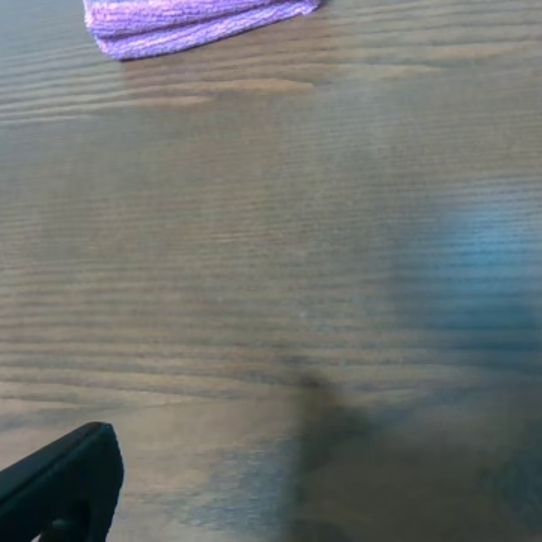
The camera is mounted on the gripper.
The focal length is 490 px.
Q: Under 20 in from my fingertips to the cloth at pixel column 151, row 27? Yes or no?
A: Yes
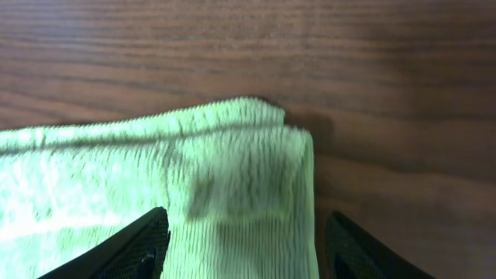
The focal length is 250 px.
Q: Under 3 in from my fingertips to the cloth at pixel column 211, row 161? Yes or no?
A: Yes
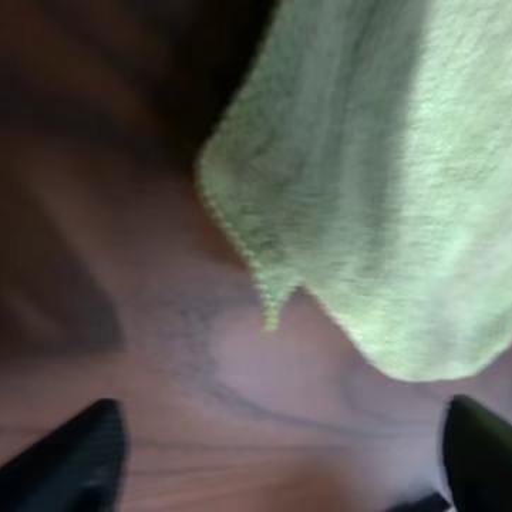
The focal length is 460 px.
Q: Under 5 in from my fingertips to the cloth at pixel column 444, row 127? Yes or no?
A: Yes
